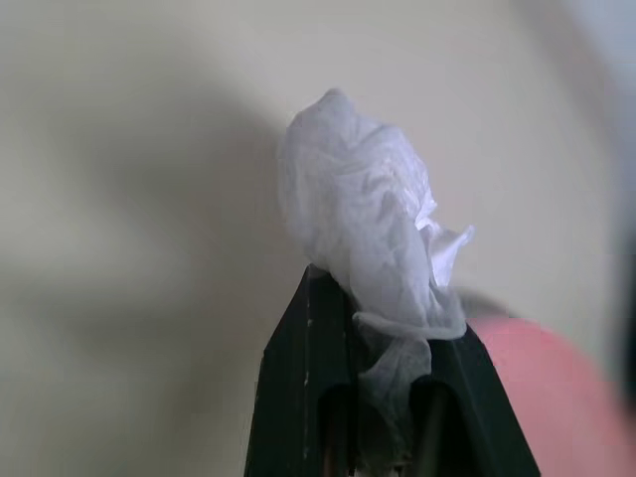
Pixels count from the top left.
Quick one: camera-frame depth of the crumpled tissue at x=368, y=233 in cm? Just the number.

6.6

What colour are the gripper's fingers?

The gripper's fingers are black.

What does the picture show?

A black gripper holds a crumpled, thin white material above a pale, blurry surface, with a pink object partly in view at the right.

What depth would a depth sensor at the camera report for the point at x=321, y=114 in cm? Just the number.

8.1

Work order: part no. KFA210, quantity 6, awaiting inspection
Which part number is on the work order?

KFA210

